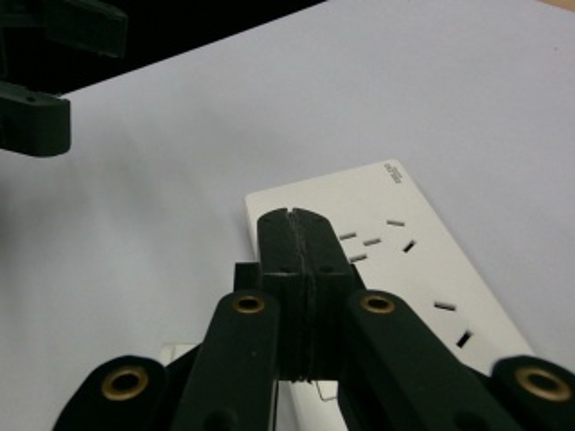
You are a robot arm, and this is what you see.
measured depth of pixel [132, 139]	28.1 cm
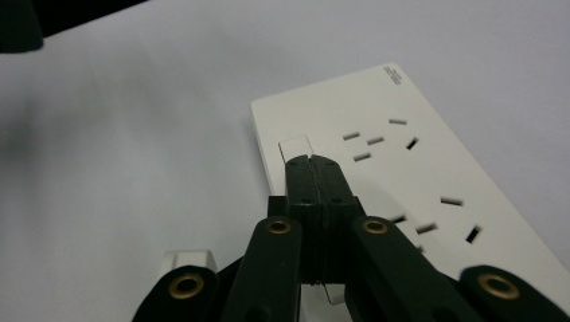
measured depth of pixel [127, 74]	22.8 cm
